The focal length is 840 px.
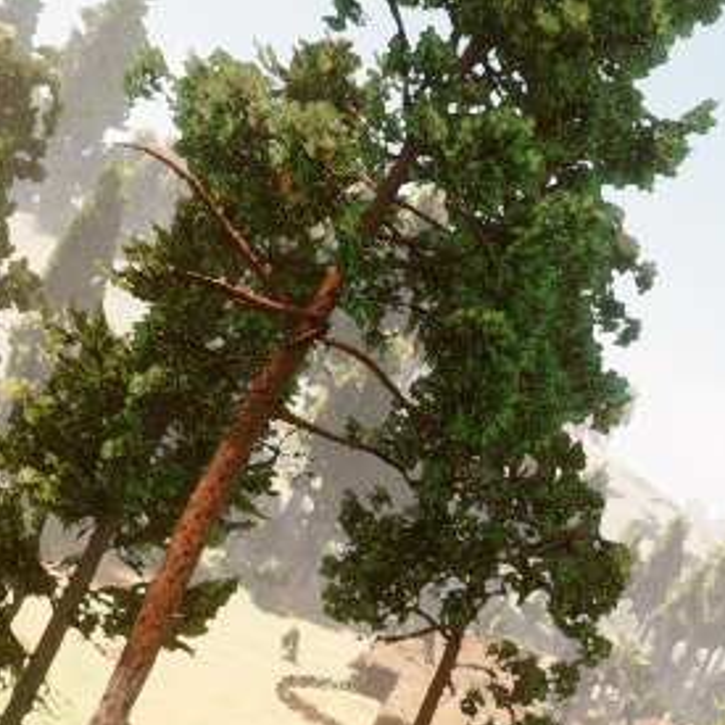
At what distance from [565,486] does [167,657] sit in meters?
53.5

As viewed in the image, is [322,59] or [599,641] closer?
[599,641]

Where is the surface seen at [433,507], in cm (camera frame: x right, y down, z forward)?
(243, 467, 2639)

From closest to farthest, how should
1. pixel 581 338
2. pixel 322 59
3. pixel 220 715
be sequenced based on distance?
pixel 581 338
pixel 322 59
pixel 220 715

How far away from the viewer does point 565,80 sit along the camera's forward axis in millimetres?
20878

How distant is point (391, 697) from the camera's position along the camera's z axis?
2890 inches

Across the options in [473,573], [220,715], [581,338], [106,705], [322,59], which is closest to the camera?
[106,705]

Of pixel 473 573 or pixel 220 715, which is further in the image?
pixel 220 715

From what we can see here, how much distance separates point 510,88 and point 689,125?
7716mm

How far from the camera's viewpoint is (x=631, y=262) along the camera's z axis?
28857 millimetres

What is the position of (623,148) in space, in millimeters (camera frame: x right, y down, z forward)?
(6910, -5455, 21719)

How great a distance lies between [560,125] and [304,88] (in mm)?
14185

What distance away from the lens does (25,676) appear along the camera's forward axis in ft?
99.9

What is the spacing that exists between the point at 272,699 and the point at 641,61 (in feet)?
196

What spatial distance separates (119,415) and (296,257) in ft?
28.9

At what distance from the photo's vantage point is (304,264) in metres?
32.4

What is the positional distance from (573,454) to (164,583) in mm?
12149

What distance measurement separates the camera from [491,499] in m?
27.3

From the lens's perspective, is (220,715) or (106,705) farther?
(220,715)

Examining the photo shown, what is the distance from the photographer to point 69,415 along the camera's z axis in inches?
1183

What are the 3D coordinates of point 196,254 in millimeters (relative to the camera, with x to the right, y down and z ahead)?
(-5426, -3575, 31635)

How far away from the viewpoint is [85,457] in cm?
2763

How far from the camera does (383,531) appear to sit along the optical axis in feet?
94.7
